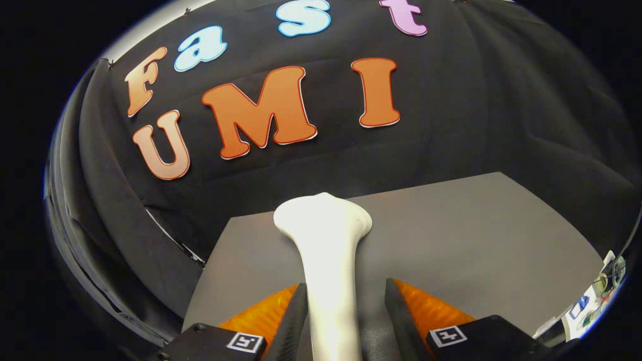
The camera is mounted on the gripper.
What's the range from the camera to the bare grey tabletop @ x=471, y=251? -> 16.6 cm
Of the two, pixel x=485, y=172 and pixel x=369, y=320, which is closest to the camera? -> Pixel x=369, y=320
Distance of pixel x=182, y=227 from the lens? -> 87.9 cm
I want to know how far pixel x=253, y=325 is from the camera. -> 7.6 cm
How far is pixel x=258, y=201 from where the picture was taken? -> 87.6 cm
Am I right that pixel x=349, y=148 is closer to the camera than pixel x=209, y=272, or not? -> No
How far apart are the bare grey tabletop @ x=471, y=251 and pixel x=485, y=172 in real space, point to point? -> 100.0 cm
